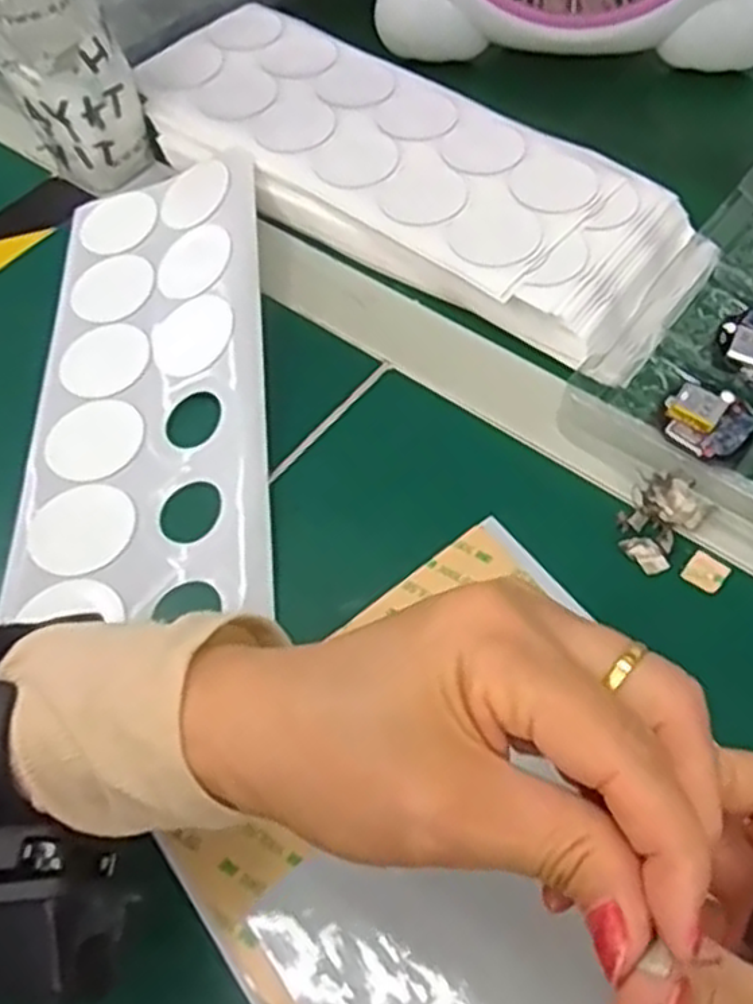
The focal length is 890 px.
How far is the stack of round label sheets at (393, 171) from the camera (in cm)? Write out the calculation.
Edge pixels: (159, 52), (683, 309)
Physical span ~ 31.5 cm
Span in the image = sqrt((683 - 159)**2 + (309 - 52)**2) = 584 px
Depth = focal length * physical span / span in the image = 890 * 31.5 / 584 = 48.0 cm
